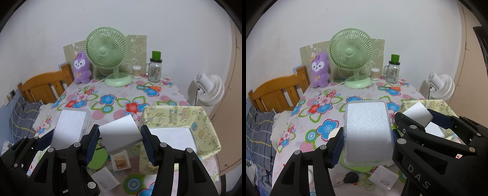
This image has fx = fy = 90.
Prompt: farther from camera: the spot at pixel (90, 51) or the spot at pixel (124, 118)?
Response: The spot at pixel (90, 51) is further away.

Prompt: Depth reading at the flowered cloth at (121, 96) in cm?
Response: The camera is 43.8cm from the flowered cloth at (121, 96).

Prompt: distance from camera to the spot at pixel (87, 39) in cm?
Response: Around 34.5cm.

Prompt: Which is closer to the camera if you compare the spot at pixel (110, 54) and the spot at pixel (152, 91)?
Response: Should be the spot at pixel (110, 54).

Prompt: How far is the flowered cloth at (121, 96) away from the spot at pixel (124, 111) in cm?
Response: I'd say 10.0cm.

